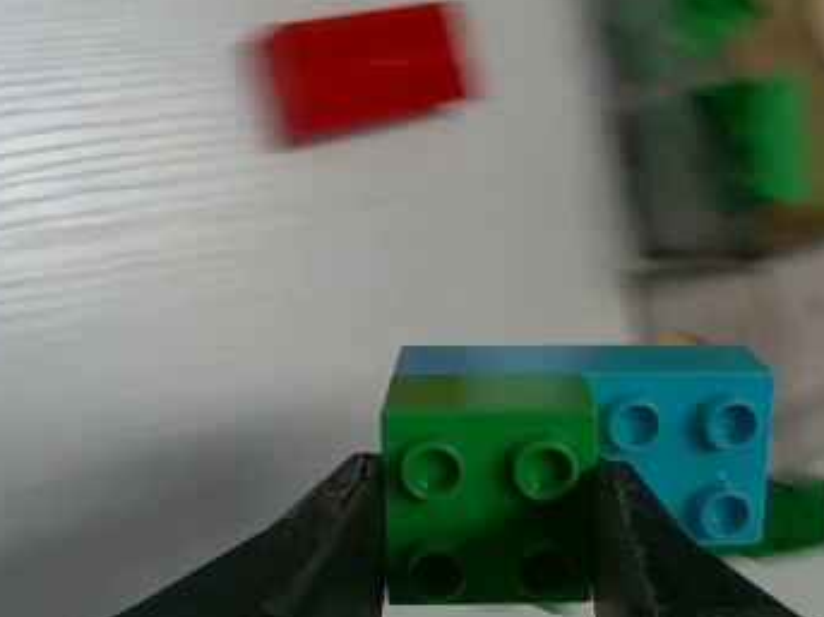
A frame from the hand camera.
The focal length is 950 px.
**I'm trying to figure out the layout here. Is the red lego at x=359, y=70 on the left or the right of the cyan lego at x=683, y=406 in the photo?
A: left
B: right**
A

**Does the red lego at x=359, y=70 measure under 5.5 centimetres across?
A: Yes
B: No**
A

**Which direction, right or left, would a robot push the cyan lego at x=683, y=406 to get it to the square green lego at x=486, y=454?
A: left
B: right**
A

